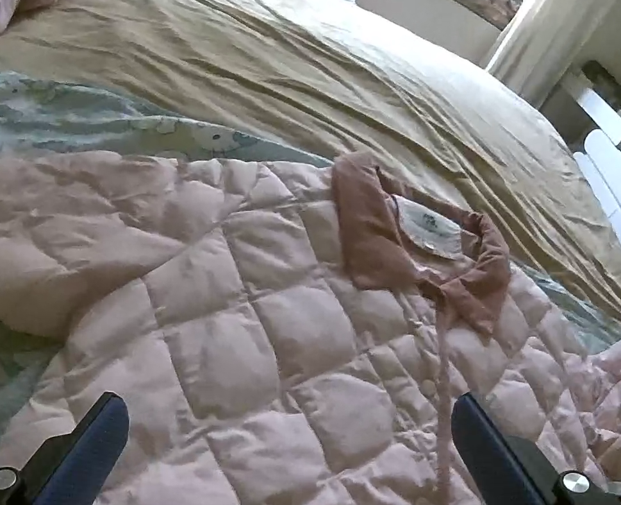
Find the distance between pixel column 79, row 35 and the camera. ~50.3 cm
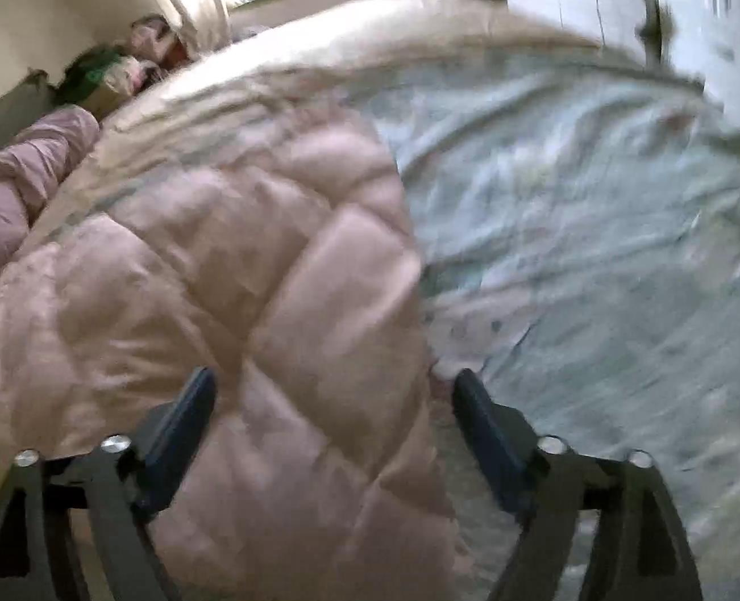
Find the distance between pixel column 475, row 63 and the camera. ~39.3 cm
